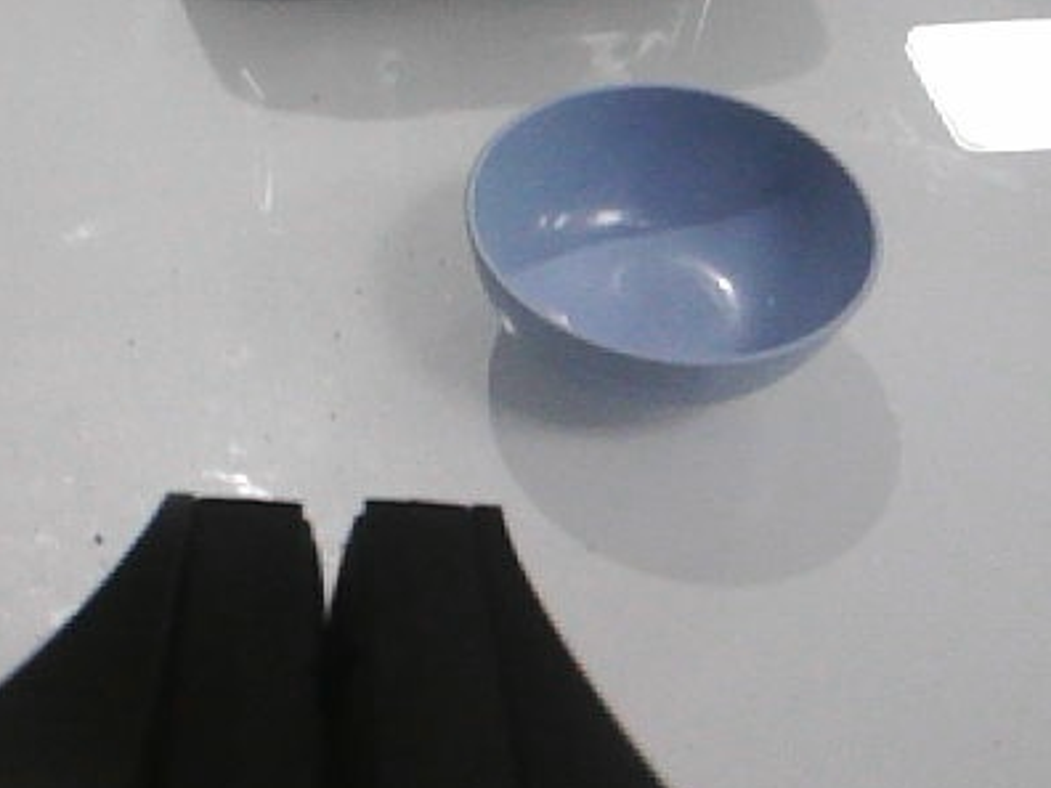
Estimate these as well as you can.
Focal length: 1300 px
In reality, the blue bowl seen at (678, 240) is 13cm wide.
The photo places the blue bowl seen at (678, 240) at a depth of 49cm.
